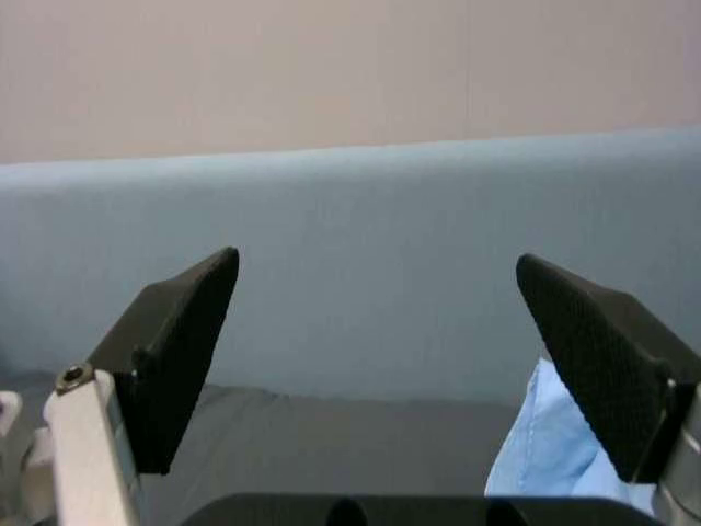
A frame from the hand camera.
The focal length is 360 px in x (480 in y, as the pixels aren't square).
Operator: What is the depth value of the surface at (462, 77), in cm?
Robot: About 69.8 cm from the camera.
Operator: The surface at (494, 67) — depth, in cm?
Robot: Approximately 68.9 cm.
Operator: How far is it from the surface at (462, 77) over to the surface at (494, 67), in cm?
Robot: It comes to 6.1 cm.
